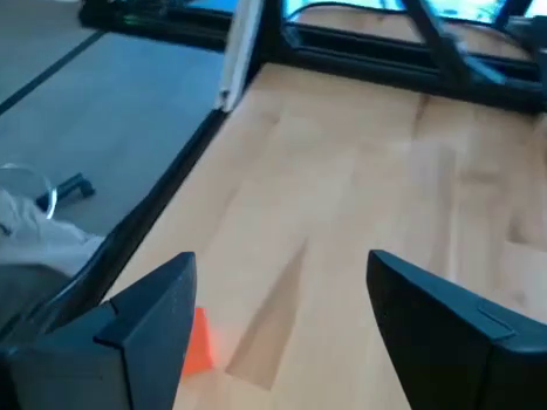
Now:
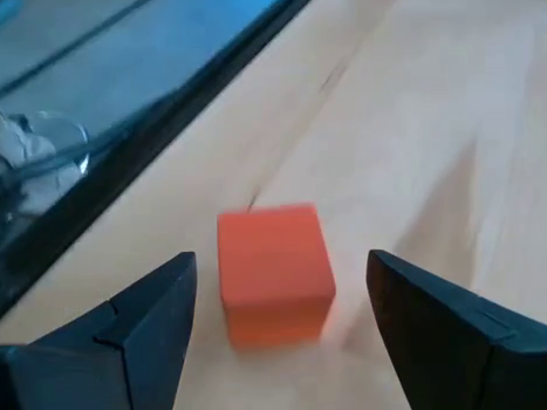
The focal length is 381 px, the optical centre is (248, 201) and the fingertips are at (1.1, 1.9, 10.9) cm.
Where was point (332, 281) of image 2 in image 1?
[206, 335]
